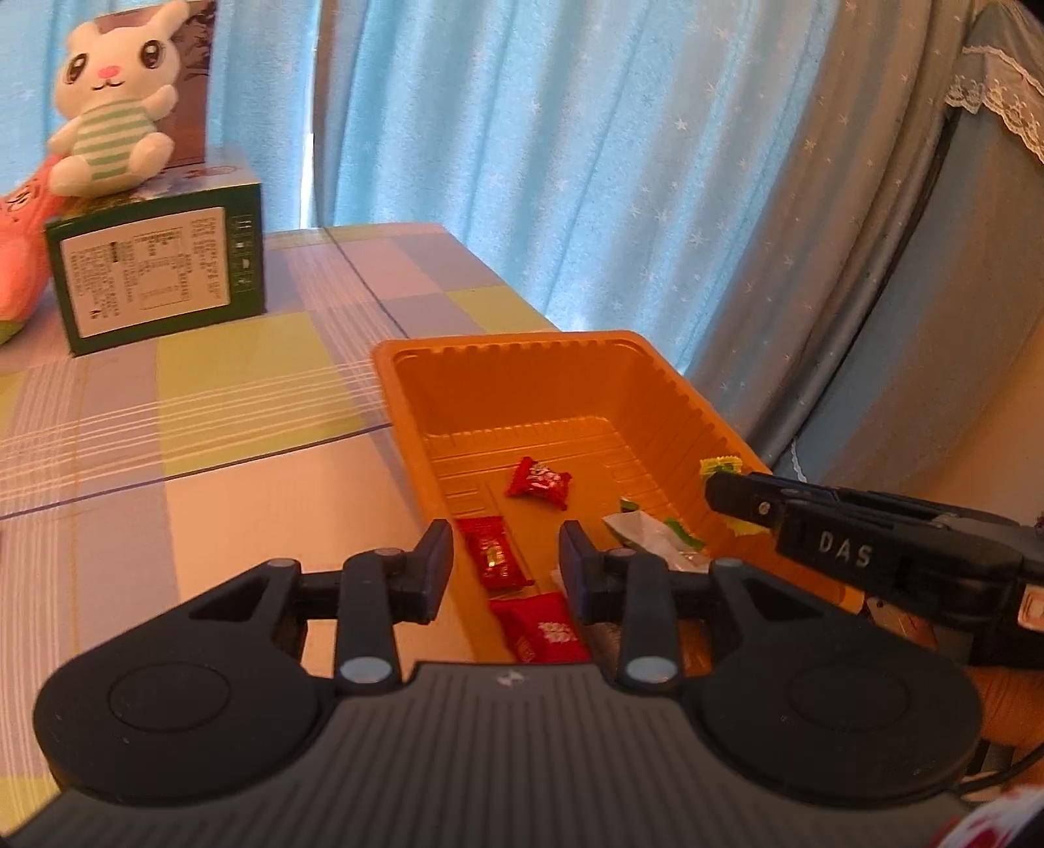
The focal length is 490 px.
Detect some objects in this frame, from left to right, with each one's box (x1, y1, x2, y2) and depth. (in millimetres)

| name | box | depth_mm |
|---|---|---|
| green cardboard box | [45, 152, 265, 355] | 327 |
| blue curtain | [316, 0, 839, 368] | 740 |
| orange plastic basket | [374, 332, 863, 661] | 393 |
| red candy wrapper | [457, 516, 533, 590] | 252 |
| red candy wrapper | [490, 592, 591, 663] | 214 |
| red candy wrapper | [506, 456, 572, 510] | 309 |
| white green snack packet | [603, 510, 710, 573] | 262 |

